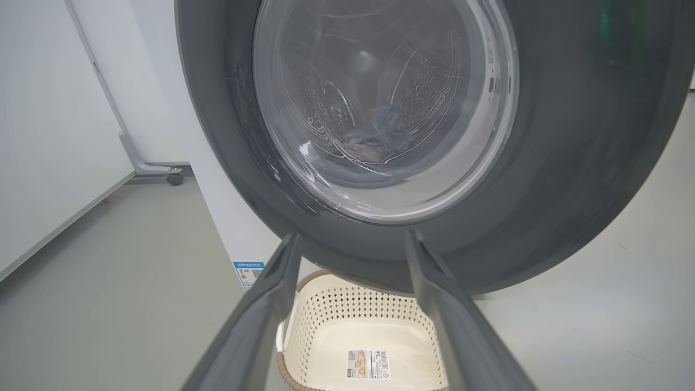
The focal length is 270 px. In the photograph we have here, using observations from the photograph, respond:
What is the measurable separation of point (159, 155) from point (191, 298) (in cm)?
68.1

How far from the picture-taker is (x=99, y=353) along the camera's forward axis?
1.392ft

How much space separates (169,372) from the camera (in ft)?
1.393

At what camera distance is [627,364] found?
529 millimetres

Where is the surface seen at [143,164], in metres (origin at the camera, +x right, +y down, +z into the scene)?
(-0.772, -0.166, 0.975)

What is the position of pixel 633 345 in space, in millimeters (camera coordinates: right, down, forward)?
(650, 314, 567)

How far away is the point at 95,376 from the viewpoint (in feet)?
1.303

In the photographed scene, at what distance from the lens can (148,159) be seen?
3.192 feet

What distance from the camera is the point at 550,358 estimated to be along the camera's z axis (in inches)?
20.64

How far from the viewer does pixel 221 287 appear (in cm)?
56.3

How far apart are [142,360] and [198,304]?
124 millimetres

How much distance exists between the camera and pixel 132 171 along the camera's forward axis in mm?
963

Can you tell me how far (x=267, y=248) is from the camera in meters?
0.488

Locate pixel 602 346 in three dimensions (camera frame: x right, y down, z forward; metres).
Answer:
(0.562, 0.306, 0.559)
